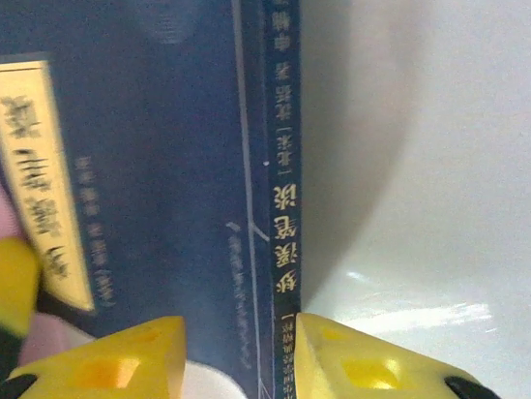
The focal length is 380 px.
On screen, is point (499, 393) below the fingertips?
yes
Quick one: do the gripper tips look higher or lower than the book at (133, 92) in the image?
lower
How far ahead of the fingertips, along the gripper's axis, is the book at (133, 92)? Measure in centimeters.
4.0
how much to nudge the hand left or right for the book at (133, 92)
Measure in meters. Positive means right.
-0.029
